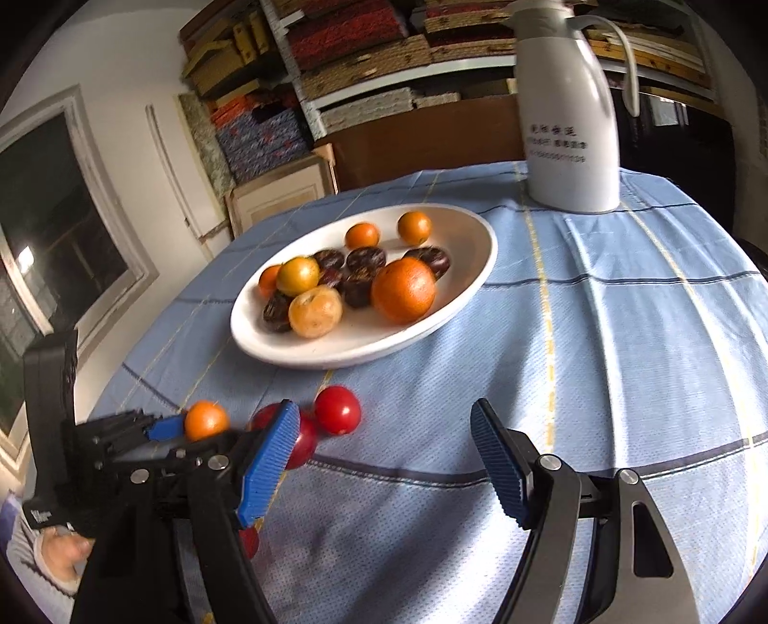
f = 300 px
**Question:** After applying np.flipud to the image, which would appear lower, the red tomato located at (337, 408) or the dark chestnut located at (436, 258)?
**Answer:** the dark chestnut

**Question:** Viewed upside down, would the dark chestnut located at (436, 258) look higher in the photo than the red tomato located at (337, 408)?
**Answer:** no

**Question:** Suppose the dark chestnut located at (436, 258) were placed in the red tomato located at (337, 408)'s spot. Would it appear smaller in the camera image than it does now?
**Answer:** no

